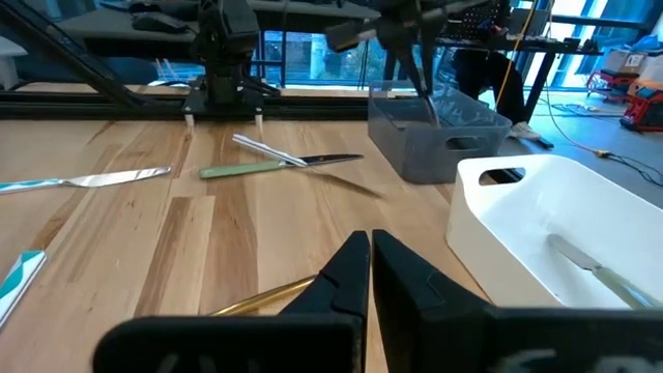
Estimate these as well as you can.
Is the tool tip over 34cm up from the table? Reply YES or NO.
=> NO
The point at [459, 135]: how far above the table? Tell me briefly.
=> The point at [459, 135] is 7.2cm above the table.
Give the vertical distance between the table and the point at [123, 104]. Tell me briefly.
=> Measured up from the table, the point at [123, 104] is at 2.4cm.
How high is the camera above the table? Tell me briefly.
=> The camera is 21.9cm above the table.
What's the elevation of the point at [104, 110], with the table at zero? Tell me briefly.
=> Relative to the table, the height of the point at [104, 110] is 1.5cm.
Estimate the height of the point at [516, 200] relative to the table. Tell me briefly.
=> The point at [516, 200] is 3.6cm above the table.
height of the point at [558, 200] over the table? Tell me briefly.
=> Relative to the table, the height of the point at [558, 200] is 4.1cm.
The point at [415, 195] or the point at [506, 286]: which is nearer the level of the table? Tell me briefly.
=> Of the point at [415, 195] and the point at [506, 286], the point at [415, 195] is lower.
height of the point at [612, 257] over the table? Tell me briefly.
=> Relative to the table, the height of the point at [612, 257] is 2.7cm.
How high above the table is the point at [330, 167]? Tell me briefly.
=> The point at [330, 167] is 0.0cm above the table.
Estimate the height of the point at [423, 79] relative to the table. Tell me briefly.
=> Relative to the table, the height of the point at [423, 79] is 13.0cm.
